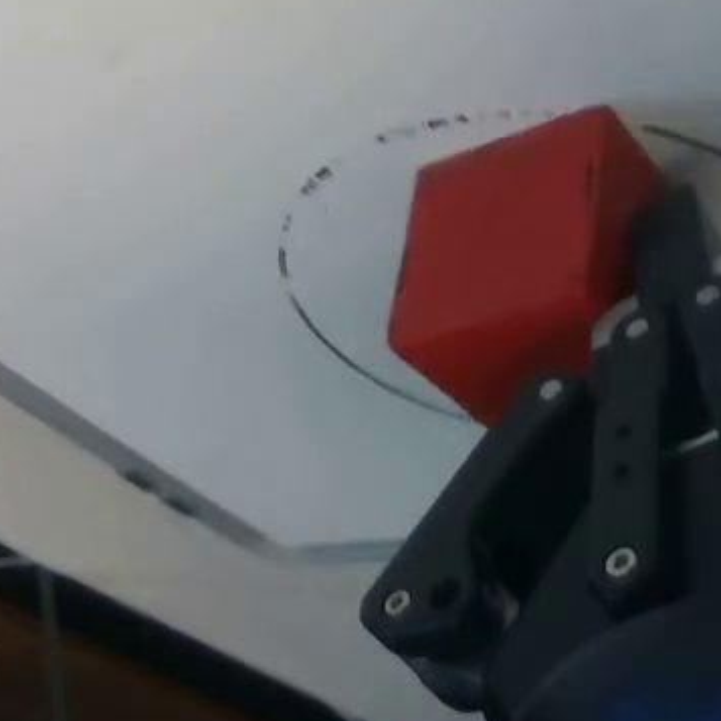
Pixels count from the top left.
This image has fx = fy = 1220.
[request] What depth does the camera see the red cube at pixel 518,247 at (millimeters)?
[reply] 242
